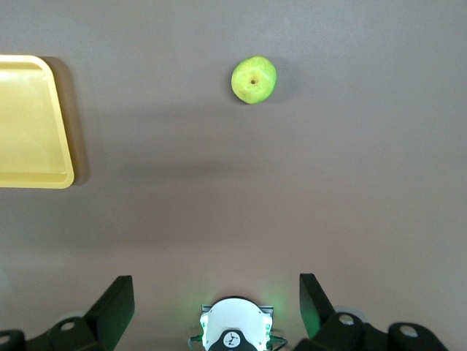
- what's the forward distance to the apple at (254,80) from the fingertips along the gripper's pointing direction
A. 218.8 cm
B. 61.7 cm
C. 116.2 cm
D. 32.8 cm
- D
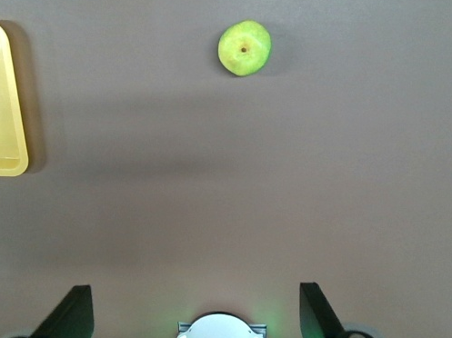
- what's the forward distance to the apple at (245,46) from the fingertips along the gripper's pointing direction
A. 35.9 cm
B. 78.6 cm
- A
